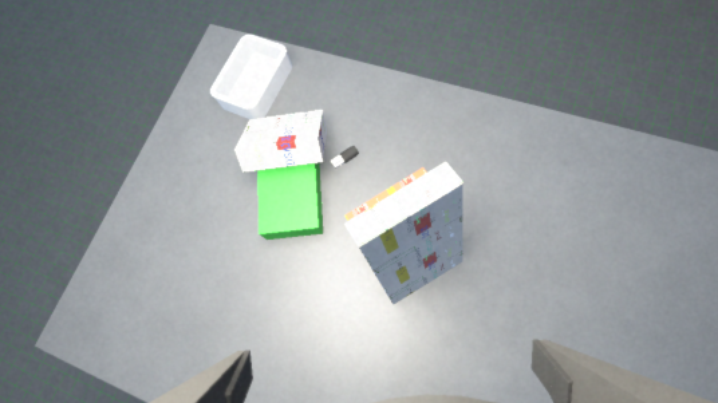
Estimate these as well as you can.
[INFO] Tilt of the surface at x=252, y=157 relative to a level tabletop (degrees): 54
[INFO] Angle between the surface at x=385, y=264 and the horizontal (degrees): 80
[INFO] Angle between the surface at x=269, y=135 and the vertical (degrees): 54
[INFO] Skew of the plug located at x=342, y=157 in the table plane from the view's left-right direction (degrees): 34
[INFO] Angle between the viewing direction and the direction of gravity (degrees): 20
